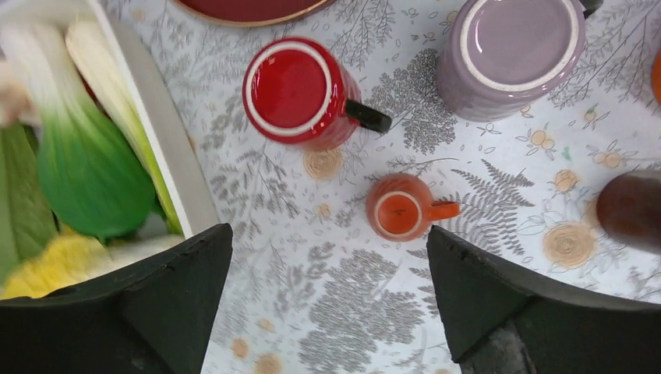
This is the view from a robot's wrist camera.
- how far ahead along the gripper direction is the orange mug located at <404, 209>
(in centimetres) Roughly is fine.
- Roughly 8 centimetres.
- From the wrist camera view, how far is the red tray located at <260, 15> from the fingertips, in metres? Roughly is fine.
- Approximately 0.28 metres.
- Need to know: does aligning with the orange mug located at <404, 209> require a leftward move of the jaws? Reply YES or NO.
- NO
